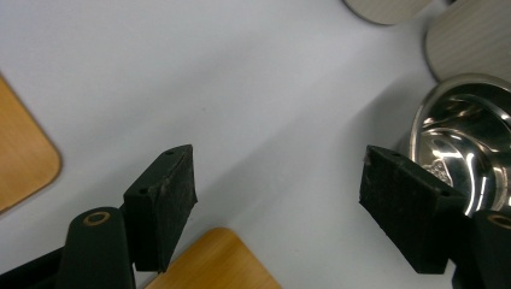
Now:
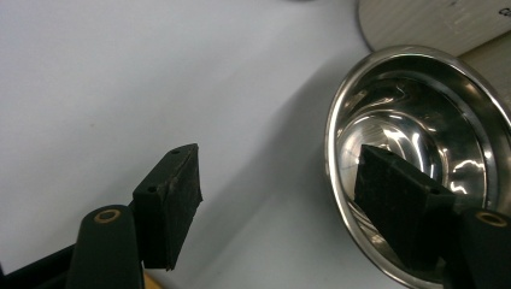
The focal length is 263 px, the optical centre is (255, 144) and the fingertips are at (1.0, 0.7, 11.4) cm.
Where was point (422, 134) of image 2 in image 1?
[478, 154]
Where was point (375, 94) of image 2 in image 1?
[442, 113]
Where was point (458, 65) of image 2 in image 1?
out of view
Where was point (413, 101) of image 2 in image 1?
[475, 124]
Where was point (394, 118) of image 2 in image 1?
[453, 138]
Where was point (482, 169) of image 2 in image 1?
out of view
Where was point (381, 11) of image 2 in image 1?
[451, 42]
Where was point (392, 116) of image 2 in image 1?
[451, 135]
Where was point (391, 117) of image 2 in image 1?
[450, 136]
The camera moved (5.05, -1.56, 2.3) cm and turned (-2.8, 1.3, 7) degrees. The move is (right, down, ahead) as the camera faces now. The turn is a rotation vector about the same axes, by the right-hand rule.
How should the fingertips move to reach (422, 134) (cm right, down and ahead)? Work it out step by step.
Match in image 1: (478, 154)
Lens distortion: small
With the camera's turn undone = (478, 154) rotated by (2.8, -1.3, -7) degrees = (467, 115)
Parallax in x = 467 − 422 = 45 px
Pixels from centre = 467 − 255 = 212 px
Depth = (focal length × move right − pixels from centre × move ahead) / parallax = (263 × 5.05 − 212 × 2.3) / 45 = (1328.15 − 487.6) / 45 = 840.55 / 45 = 18.7 cm
Right of the camera ≈ 12.0 cm
Down from the camera ≈ -0.8 cm
Offset = (right, down, depth) − fingertips = (12.0, -0.8, 18.7) − (1.0, 0.7, 11.4) = (11.0, -1.5, 7.3) cm
Between the fingers? no
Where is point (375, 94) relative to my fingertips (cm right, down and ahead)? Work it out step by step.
Match in image 1: (442, 113)
Lens distortion: small
With the camera's turn undone = (442, 113) rotated by (2.8, -1.3, -7) degrees = (429, 78)
Parallax in x = 429 − 375 = 54 px
Pixels from centre = 429 − 255 = 174 px
Depth = (focal length × move right − pixels from centre × move ahead) / parallax = (263 × 5.05 − 174 × 2.3) / 54 = (1328.15 − 400.2) / 54 = 927.95 / 54 = 17.2 cm
Right of the camera = (x − centre x) × depth / focal length = (375 − 255) × 17.2 / 263 = 7.8 cm
Down from the camera = (y − centre y) × depth / focal length = (94 − 144) × 17.2 / 263 = -3.3 cm
Offset = (right, down, depth) − fingertips = (7.8, -3.3, 17.2) − (1.0, 0.7, 11.4) = (6.8, -4.0, 5.8) cm
Between the fingers? no
